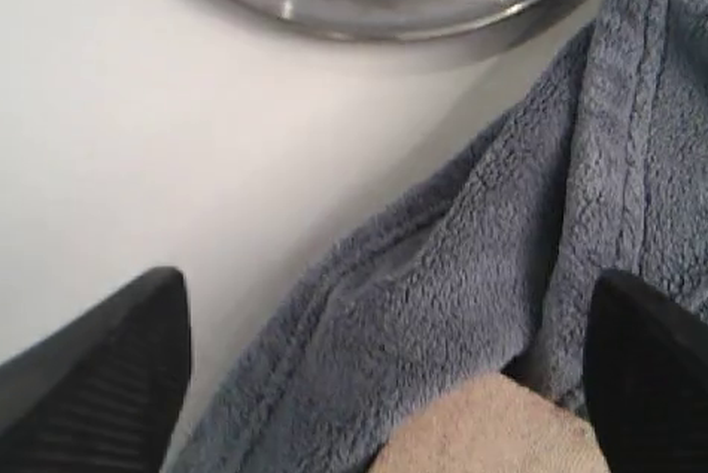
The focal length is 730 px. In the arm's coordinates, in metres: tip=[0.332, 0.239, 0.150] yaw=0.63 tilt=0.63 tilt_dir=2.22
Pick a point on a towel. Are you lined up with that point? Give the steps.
Towel: pixel (650, 152)
Going straight down, the gripper lands at: (384, 360)
Gap right in the picture ≈ 0.084 m
Gap up in the picture ≈ 0.064 m
Picture right, in the arm's axes = (cos(yaw), sin(yaw)) = (cos(0.63), sin(0.63)) = (0.808, 0.589)
Picture up, in the arm's axes = (-sin(yaw), cos(yaw)) = (-0.589, 0.808)
Move = gap right * picture right + gap up * picture up = 0.084 * (0.808, 0.589) + 0.064 * (-0.589, 0.808) = (0.030, 0.101) m
Target = tip + move = (0.332, 0.239) + (0.030, 0.101) = (0.362, 0.340) m
Distance to move = sqrt(0.030^2 + 0.101^2) = 0.105 m
Lined up (within 0.02 m)? 0.105 >= 0.02, so no
